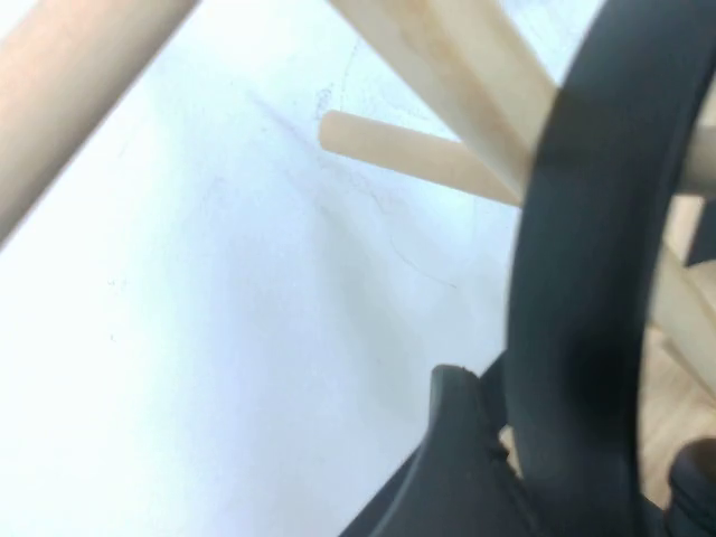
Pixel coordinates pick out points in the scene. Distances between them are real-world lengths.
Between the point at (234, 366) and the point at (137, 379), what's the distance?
0.043 m

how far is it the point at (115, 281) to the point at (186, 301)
0.030 m

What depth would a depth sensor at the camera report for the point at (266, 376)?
0.324 m

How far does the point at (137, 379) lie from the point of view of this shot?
0.293 m

